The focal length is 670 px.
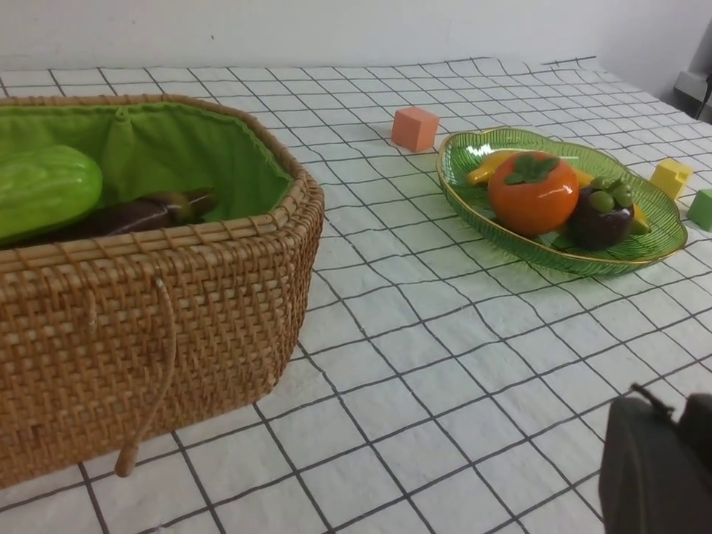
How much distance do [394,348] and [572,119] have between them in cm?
59.3

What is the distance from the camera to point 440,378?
0.445 meters

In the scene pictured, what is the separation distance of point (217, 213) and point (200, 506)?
18.9 centimetres

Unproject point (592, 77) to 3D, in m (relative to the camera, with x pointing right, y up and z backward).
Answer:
(0.395, 0.318, -1.103)

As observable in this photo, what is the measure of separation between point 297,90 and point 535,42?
462 mm

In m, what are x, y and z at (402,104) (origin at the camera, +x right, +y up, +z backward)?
(0.058, 0.205, -0.842)

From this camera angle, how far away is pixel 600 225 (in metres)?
0.578

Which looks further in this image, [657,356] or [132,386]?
[657,356]

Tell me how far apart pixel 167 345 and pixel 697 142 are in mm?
863

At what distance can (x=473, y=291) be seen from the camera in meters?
0.528

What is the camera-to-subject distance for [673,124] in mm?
979

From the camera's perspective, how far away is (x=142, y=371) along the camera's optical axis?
33.7cm

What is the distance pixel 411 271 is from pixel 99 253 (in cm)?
28.3

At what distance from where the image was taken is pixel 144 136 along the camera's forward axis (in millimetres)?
432

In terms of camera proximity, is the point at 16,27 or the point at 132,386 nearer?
the point at 132,386

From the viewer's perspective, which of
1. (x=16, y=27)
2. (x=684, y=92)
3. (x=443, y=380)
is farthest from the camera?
(x=684, y=92)

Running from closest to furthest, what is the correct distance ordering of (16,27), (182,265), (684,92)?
(182,265) < (16,27) < (684,92)

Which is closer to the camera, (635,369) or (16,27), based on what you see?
(635,369)

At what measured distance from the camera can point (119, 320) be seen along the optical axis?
313mm

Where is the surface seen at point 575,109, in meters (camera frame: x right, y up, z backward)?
(0.320, 0.230, -0.959)

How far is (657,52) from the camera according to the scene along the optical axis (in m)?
1.246

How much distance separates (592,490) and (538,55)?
0.867 m

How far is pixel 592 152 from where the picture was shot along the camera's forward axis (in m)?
0.691
